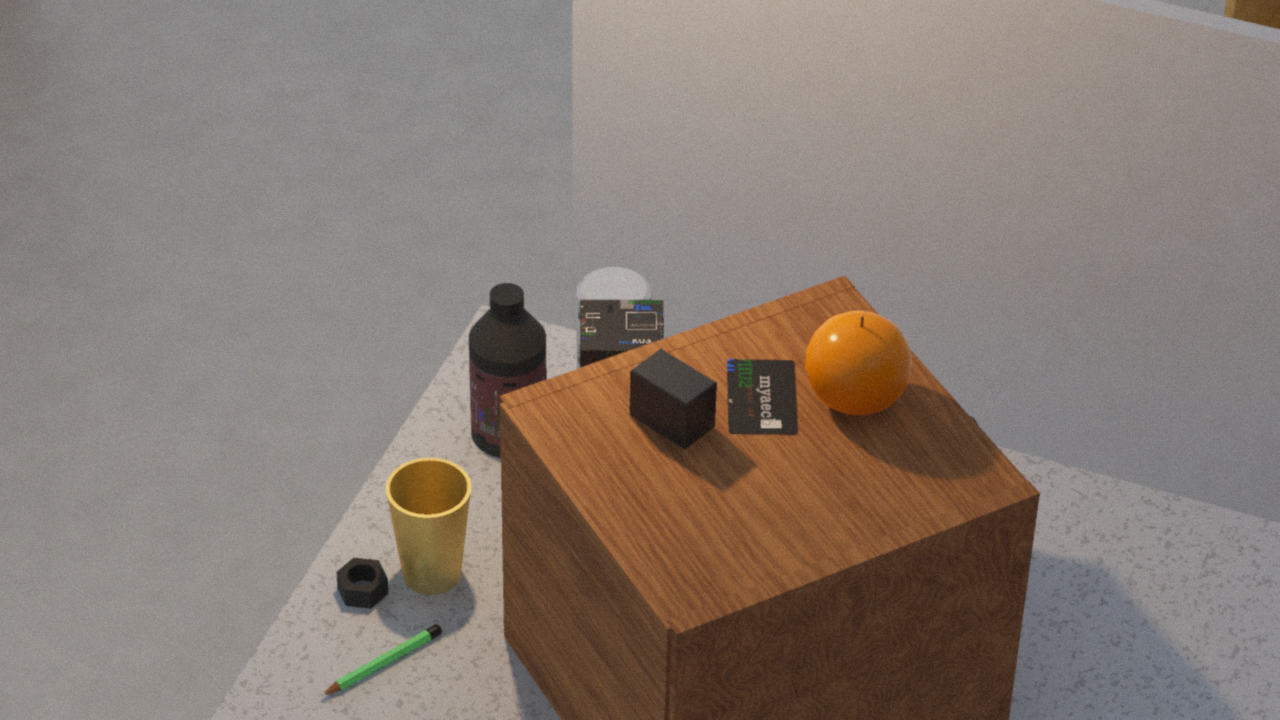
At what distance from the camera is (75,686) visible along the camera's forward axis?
11.676ft

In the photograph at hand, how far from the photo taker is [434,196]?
4202 millimetres

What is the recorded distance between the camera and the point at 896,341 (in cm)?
249.0

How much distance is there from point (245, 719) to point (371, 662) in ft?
0.376

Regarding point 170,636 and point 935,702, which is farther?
point 170,636

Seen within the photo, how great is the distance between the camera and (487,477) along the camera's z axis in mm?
2850

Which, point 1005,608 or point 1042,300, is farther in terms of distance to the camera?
point 1042,300

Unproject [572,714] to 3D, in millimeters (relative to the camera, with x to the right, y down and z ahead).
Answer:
(-55, 287, 2611)

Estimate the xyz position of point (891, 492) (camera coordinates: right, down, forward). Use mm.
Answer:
(192, 101, 2463)

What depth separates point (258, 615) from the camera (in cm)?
364.3

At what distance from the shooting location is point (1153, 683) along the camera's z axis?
8.795ft

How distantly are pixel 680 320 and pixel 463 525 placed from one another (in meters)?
0.647

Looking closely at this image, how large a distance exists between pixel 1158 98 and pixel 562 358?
590 mm

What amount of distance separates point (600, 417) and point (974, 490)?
0.973 ft

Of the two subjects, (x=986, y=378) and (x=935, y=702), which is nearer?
(x=935, y=702)

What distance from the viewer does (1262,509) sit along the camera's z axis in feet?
10.374

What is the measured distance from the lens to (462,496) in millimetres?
2717
